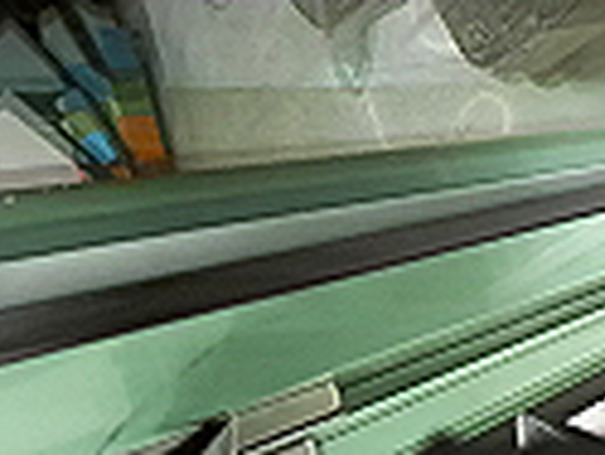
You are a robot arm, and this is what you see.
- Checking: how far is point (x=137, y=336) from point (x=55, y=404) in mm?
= 51
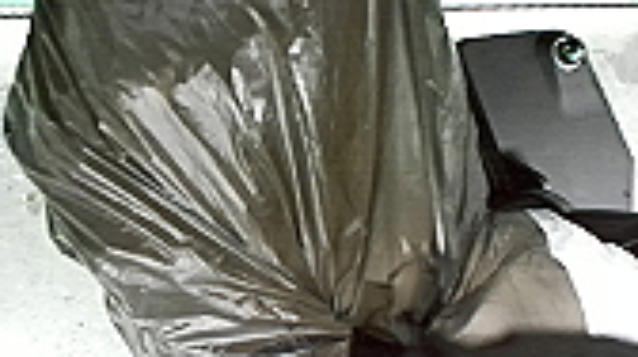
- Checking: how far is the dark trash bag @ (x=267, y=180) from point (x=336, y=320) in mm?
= 63
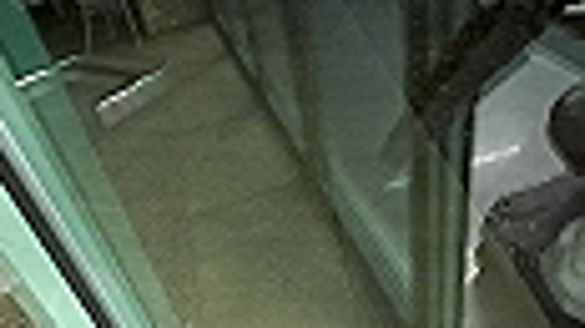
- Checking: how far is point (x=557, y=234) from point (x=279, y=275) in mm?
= 894
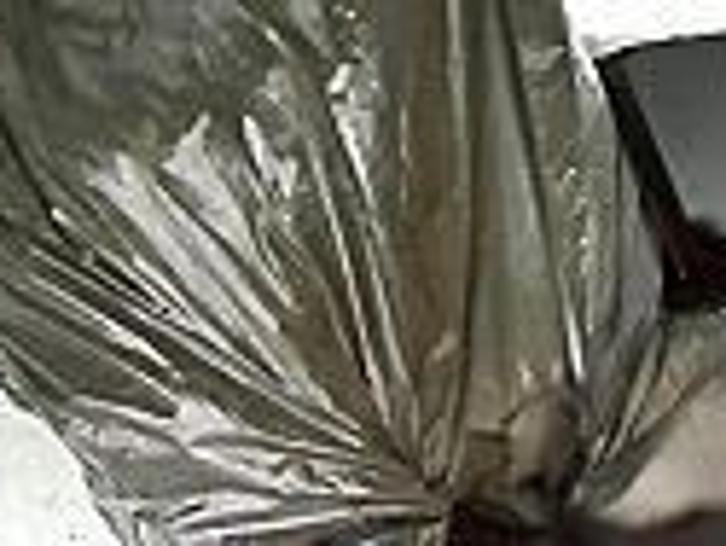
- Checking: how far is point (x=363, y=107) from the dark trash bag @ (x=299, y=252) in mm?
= 44
